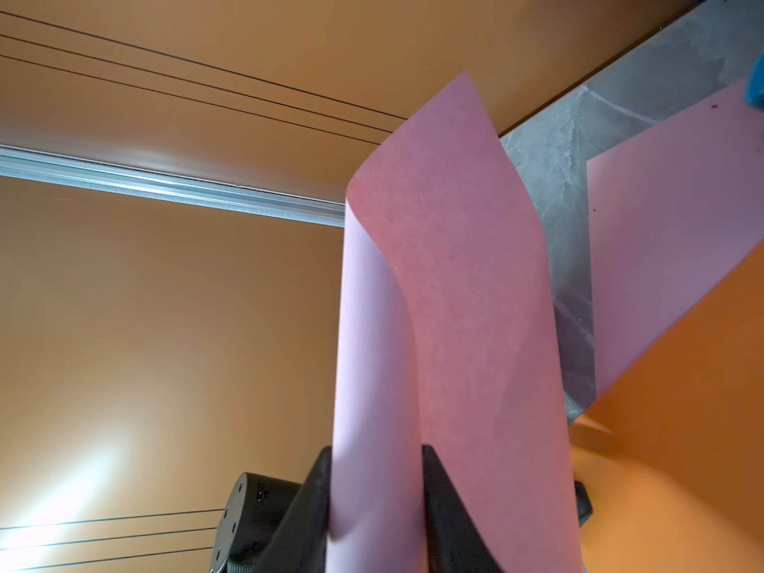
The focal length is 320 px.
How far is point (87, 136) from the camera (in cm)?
49.6
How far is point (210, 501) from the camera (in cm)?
68.6
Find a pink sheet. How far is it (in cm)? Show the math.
Pixel: (691, 191)
Endpoints: (609, 150), (726, 273)
Size in the image = √((726 − 609)² + (273 − 150)²) = 170 px
True size ≈ 9.9 cm
Distance = focal length × true size / size in the image = 320 × 9.9 / 170 = 18.6 cm
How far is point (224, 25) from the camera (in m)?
0.26
